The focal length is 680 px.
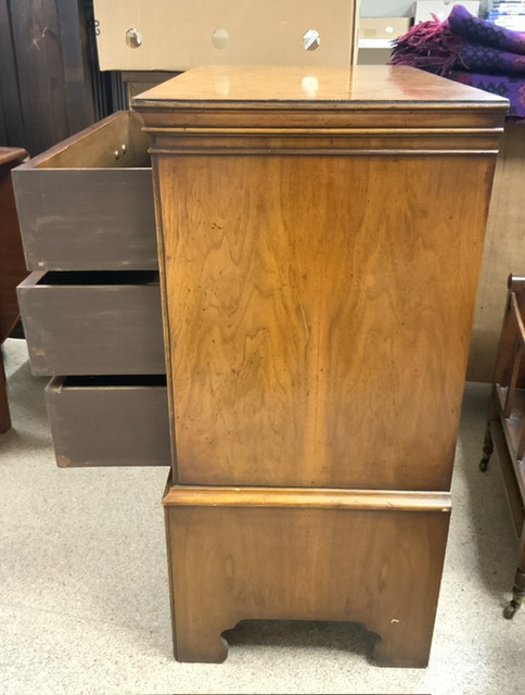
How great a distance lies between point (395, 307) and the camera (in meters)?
0.87

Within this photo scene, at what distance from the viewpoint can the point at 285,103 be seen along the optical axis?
2.47 feet

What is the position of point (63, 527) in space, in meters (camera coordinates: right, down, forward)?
(-0.41, 0.37, 1.42)

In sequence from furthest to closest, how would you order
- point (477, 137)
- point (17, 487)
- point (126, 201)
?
point (17, 487)
point (126, 201)
point (477, 137)

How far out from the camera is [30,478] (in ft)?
5.20

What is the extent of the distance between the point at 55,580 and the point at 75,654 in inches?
7.5

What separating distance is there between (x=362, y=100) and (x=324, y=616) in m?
0.76

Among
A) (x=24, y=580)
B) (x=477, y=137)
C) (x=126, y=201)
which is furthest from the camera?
(x=24, y=580)

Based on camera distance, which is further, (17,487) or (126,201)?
(17,487)

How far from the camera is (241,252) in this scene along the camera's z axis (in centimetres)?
84

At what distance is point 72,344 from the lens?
976 millimetres

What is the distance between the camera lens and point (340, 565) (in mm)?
1025

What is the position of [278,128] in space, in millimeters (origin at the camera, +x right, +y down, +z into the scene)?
(18, -248, 770)

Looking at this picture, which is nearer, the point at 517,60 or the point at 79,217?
the point at 79,217

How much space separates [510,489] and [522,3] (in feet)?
8.50

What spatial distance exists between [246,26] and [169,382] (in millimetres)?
879

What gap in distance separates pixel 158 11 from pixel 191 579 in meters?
1.12

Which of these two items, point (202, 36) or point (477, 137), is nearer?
point (477, 137)

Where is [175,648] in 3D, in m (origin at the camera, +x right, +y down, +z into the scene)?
(-0.14, 0.48, 1.09)

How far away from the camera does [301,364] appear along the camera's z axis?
2.96ft

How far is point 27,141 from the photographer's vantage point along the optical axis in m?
1.99

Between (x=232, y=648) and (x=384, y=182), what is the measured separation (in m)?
0.79

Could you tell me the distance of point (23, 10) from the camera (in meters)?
1.83
